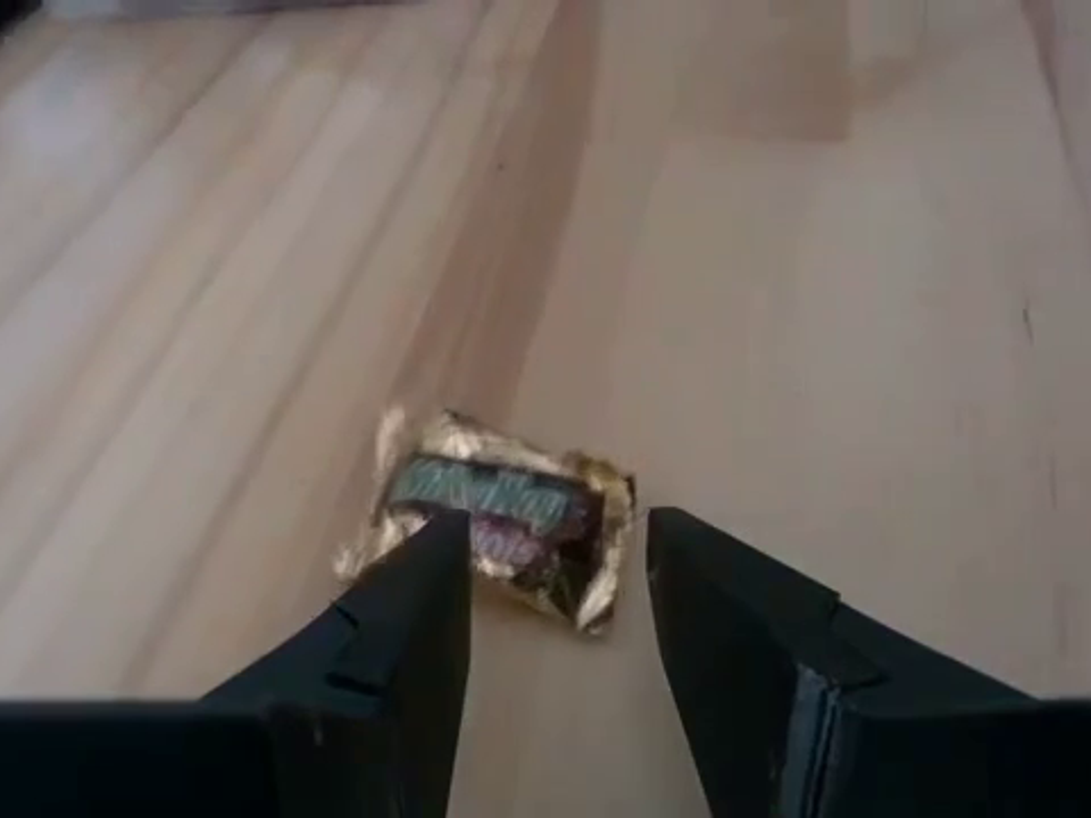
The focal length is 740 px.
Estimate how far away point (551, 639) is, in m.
0.122
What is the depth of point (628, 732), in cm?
11.2
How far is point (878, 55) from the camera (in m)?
0.206
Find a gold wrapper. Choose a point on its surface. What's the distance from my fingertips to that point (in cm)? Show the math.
Where the fingertips would meet: at (550, 544), depth ≈ 11.0 cm
Gold wrapper: at (546, 501), depth ≈ 12.5 cm
Ahead = object depth − fingertip depth = 12.5 − 11.0 = 1.5 cm
Right of the fingertips ≈ 0.1 cm
Down from the fingertips ≈ -0.5 cm
Distance = √(ahead² + right² + down²) = √(1.5² + 0.1² + (-0.5)²) = 1.6 cm
